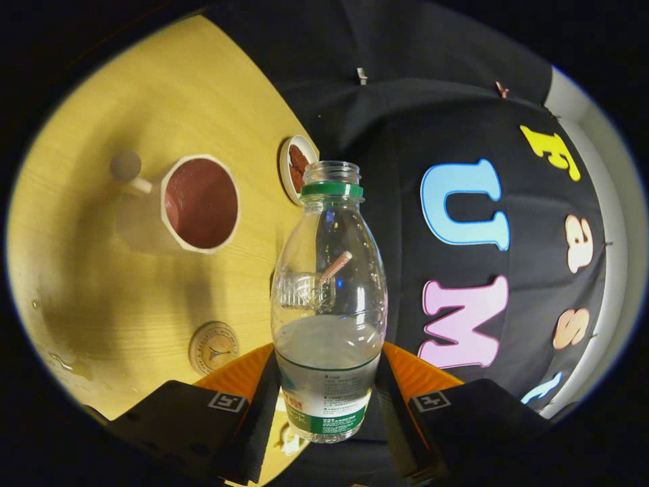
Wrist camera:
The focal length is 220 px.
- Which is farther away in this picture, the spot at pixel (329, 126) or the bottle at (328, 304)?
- The spot at pixel (329, 126).
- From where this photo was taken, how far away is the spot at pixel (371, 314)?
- 3.8 inches.
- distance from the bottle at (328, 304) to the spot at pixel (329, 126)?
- 35.5 inches.
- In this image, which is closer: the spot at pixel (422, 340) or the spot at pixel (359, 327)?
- The spot at pixel (359, 327).
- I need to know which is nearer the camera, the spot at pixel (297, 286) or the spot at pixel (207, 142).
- The spot at pixel (297, 286).
